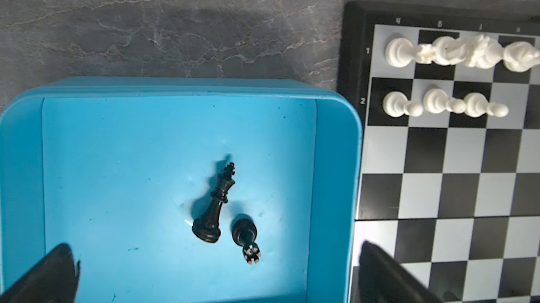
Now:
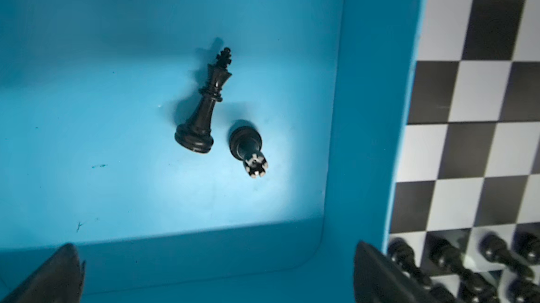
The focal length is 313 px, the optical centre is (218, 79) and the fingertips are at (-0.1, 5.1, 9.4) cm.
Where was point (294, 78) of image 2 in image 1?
[281, 183]
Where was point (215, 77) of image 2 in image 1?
[223, 184]
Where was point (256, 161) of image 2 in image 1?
[252, 251]
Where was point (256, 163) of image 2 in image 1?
[252, 252]
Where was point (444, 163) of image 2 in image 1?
[397, 251]
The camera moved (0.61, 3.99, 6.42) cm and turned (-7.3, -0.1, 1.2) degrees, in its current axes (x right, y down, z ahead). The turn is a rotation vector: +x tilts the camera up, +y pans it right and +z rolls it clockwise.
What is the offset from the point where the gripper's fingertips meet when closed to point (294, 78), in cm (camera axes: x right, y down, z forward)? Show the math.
Same point in image 1: (281, 183)
Lens distortion: small, but non-square pixels can throw off triangulation
Depth by eye ≈ 16.6 cm
Right of the camera = (x - centre x) * depth / focal length = (294 - 218) * 16.6 / 313 = 4.0 cm
Down from the camera = (y - centre y) * depth / focal length = (78 - 79) * 16.6 / 313 = -0.1 cm
Offset = (right, down, depth) - fingertips = (4.0, -0.1, 16.6) - (-0.1, 5.1, 9.4) = (4.1, -5.2, 7.2) cm
Between the fingers? no
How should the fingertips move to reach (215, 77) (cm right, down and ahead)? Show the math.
Same point in image 1: (223, 184)
Lens distortion: small, but non-square pixels can throw off triangulation
Depth by eye ≈ 15.0 cm
Right of the camera = (x - centre x) * depth / focal length = (215 - 218) * 15.0 / 313 = -0.1 cm
Down from the camera = (y - centre y) * depth / focal length = (77 - 79) * 15.0 / 313 = -0.1 cm
Offset = (right, down, depth) - fingertips = (-0.1, -0.1, 15.0) - (-0.1, 5.1, 9.4) = (0.0, -5.2, 5.6) cm
Between the fingers? no
